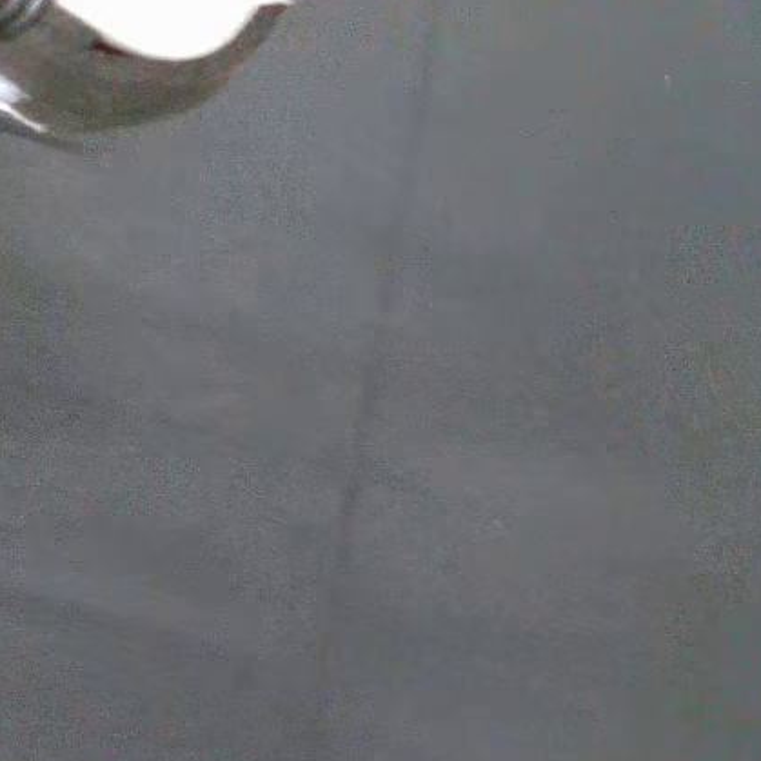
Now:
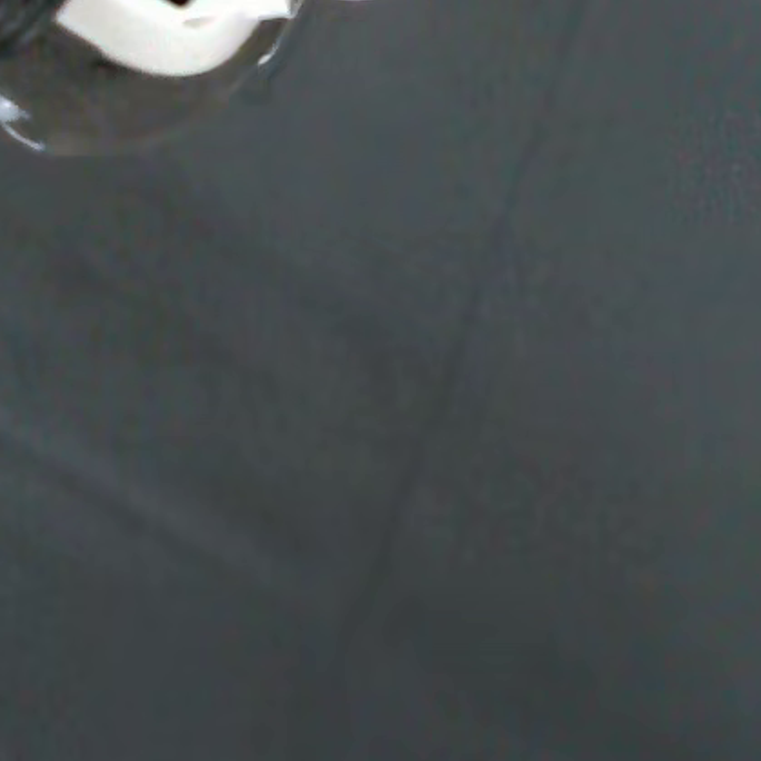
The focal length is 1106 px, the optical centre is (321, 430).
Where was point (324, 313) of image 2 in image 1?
[216, 336]
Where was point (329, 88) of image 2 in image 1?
[174, 120]
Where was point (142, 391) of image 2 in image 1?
[22, 465]
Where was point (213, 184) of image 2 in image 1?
[64, 243]
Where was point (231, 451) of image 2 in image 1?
[138, 502]
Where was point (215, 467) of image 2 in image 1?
[122, 523]
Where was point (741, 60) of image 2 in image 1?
out of view
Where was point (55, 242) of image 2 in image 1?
out of view
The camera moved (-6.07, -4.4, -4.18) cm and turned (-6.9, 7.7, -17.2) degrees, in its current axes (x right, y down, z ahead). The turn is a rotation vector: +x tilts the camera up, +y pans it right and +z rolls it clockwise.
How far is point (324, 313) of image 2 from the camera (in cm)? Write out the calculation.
Match in image 1: (216, 336)
Lens distortion: small
Without the rotation = (216, 336) rotated by (6.9, -7.7, 17.2) degrees = (116, 147)
Disparity in x = 116 - 324 = -208 px
Pixels from centre = 116 - 321 = -205 px
Depth = (focal length * move right - pixels from centre * move ahead) / disparity = (1106 * (-6.07) - (-205) * (-4.18)) / (-208) = (-6713.42 - 856.9) / (-208) = -7570.32 / (-208) = 36.4 cm
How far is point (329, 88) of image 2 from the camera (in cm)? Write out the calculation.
Match in image 1: (174, 120)
Lens distortion: small
Without the rotation = (174, 120) rotated by (6.9, -7.7, 17.2) degrees = (138, -92)
Disparity in x = 138 - 329 = -191 px
Pixels from centre = 138 - 321 = -183 px
Depth = (focal length * move right - pixels from centre * move ahead) / disparity = (1106 * (-6.07) - (-183) * (-4.18)) / (-191) = (-6713.42 - 764.94) / (-191) = -7478.36 / (-191) = 39.2 cm
